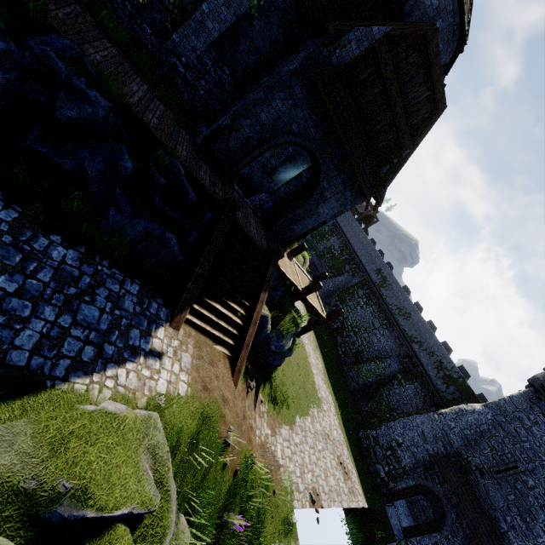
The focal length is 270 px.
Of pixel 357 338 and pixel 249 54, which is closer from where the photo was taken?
pixel 249 54

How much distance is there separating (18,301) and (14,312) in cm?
22

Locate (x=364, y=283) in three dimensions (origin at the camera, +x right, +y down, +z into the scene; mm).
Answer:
(12577, 1449, 37094)

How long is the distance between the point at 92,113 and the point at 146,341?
5.26 metres

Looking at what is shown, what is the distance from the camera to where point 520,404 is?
20297 millimetres

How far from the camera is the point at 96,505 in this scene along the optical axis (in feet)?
11.9

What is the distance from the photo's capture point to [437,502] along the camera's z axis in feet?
67.5

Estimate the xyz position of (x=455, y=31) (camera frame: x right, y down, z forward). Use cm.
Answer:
(814, -1072, 1214)

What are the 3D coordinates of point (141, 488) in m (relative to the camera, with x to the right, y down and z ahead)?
(-2.08, 3.44, 4.34)

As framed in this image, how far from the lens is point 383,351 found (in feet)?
101

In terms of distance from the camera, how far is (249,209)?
12.7m

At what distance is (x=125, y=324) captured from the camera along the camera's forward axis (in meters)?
6.20

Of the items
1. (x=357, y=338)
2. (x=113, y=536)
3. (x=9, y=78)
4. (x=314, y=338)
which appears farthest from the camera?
(x=357, y=338)

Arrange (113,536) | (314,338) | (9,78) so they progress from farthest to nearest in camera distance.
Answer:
(314,338) > (9,78) > (113,536)

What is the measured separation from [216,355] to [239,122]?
8427 millimetres

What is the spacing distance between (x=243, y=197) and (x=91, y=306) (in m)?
8.43

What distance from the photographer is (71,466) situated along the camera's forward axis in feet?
12.4

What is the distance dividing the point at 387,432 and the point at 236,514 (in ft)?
63.8

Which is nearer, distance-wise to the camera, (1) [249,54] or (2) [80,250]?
(2) [80,250]

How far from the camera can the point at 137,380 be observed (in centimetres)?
578

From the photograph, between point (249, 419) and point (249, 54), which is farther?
point (249, 54)

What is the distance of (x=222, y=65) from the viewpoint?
1134cm

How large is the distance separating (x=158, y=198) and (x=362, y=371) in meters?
28.2
